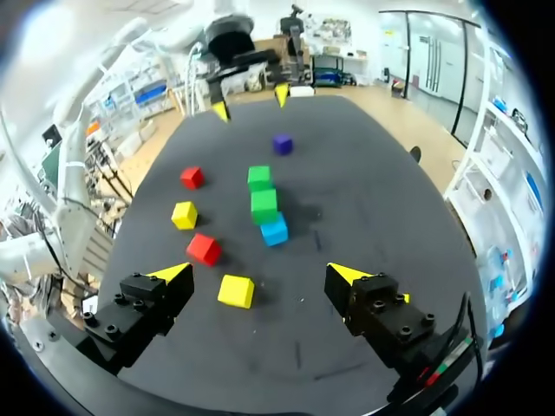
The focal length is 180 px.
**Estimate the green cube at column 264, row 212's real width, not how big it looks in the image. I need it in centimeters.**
3.0

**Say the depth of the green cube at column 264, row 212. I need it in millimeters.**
214

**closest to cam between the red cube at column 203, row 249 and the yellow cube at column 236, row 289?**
yellow cube

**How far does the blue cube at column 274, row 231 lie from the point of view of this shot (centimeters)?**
22.1

